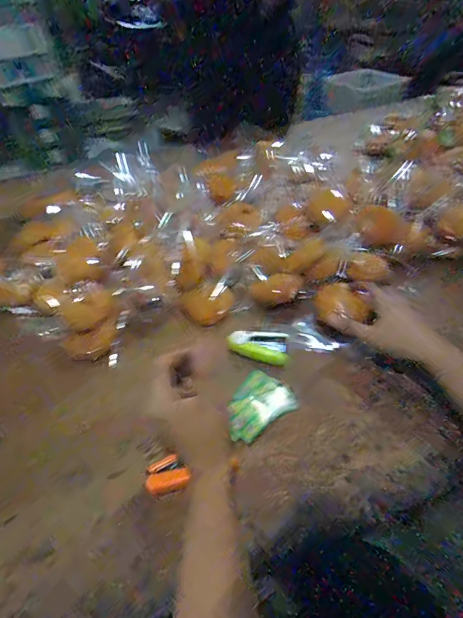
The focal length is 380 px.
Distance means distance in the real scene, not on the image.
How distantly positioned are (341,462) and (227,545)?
154mm

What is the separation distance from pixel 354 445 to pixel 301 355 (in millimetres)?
152

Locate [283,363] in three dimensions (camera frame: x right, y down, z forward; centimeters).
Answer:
(7.6, 8.0, 55.0)

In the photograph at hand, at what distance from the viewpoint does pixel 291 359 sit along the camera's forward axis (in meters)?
0.551

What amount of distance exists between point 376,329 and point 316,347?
0.091m

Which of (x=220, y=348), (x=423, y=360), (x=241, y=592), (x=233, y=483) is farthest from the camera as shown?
(x=220, y=348)

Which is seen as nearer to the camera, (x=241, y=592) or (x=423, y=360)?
(x=241, y=592)

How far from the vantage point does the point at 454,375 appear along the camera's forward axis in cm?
43.8

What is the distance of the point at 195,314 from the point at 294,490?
0.993ft

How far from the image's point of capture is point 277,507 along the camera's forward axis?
1.315ft

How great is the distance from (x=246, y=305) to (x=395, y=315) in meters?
0.227

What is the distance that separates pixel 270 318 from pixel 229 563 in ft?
1.109

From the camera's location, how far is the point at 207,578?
34.2 cm

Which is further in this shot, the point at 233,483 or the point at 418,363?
the point at 418,363

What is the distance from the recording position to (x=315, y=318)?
56.8 cm

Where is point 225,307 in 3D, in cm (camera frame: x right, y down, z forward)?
(-1.1, -0.3, 61.6)

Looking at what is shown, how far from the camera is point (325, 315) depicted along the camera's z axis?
559mm

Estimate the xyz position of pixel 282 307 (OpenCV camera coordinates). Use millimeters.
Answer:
(81, -2, 599)

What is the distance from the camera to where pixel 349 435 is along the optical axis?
17.73 inches

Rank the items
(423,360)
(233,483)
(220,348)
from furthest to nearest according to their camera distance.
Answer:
(220,348) → (423,360) → (233,483)

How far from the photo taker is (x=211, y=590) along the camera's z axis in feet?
1.100

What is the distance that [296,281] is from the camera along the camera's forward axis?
0.590m

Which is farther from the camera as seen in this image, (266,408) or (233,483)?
(266,408)
